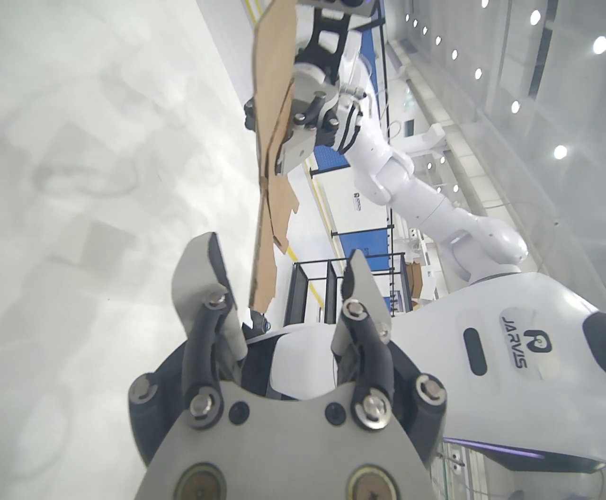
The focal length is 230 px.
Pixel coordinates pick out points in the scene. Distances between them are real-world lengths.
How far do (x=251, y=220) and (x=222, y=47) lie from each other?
1782mm

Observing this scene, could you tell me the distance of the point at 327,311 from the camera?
1933 millimetres

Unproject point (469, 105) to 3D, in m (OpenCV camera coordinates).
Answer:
(3.707, -3.057, 4.381)

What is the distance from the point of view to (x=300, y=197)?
2.880 metres

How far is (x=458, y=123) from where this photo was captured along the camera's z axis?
4.734 metres

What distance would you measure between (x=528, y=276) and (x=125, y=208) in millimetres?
605

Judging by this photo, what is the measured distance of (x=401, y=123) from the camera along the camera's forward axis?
17.187 feet

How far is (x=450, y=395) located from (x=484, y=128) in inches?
233.63

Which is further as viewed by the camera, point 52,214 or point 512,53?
point 512,53

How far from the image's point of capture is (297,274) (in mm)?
2320

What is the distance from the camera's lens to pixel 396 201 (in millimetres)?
473

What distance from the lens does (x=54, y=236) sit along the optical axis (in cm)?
18.7

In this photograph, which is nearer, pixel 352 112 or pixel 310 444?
pixel 310 444

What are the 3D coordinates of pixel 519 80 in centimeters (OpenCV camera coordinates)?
(372.6, -282.1, 324.3)

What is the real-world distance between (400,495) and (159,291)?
31.0 cm

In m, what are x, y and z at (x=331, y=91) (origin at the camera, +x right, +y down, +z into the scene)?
(0.039, -0.151, 0.206)

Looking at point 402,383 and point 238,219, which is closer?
point 402,383

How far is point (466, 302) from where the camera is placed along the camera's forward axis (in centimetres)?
37.1

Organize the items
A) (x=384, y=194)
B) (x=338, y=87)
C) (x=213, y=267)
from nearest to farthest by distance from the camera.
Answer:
(x=213, y=267), (x=338, y=87), (x=384, y=194)

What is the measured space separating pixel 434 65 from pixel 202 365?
7.388 m

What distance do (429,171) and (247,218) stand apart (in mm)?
6042

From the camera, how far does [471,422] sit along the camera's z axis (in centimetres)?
29.5

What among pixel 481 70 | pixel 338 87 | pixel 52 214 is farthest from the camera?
pixel 481 70
